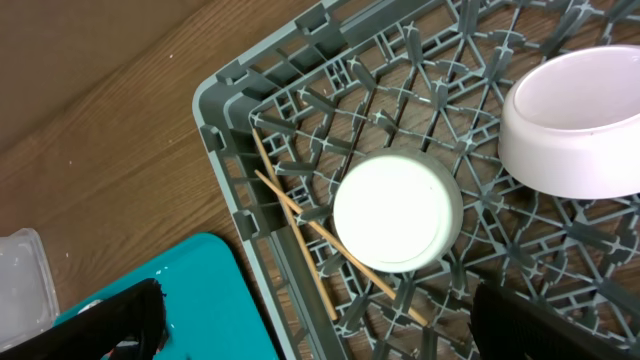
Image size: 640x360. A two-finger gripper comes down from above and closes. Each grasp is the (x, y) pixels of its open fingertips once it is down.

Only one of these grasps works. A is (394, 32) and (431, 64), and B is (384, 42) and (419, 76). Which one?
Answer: A

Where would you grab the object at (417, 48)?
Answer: [[396, 51], [432, 41]]

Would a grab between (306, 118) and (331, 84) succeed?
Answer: Yes

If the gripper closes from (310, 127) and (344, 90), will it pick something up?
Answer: No

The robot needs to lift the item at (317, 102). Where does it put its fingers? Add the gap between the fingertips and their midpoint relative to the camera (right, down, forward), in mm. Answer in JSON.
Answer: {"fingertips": [[316, 81], [320, 120]], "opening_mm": 43, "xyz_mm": [2, -84, 352]}

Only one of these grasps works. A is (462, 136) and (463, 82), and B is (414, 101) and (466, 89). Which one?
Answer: B

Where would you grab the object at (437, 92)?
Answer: [[421, 100], [459, 94]]

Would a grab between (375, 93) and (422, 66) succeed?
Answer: No

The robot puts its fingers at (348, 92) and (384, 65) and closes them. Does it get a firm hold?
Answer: Yes

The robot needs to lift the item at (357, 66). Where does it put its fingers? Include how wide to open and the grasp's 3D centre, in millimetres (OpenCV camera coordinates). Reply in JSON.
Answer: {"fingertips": [[350, 85], [379, 67]], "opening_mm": 34, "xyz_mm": [48, -104, 331]}

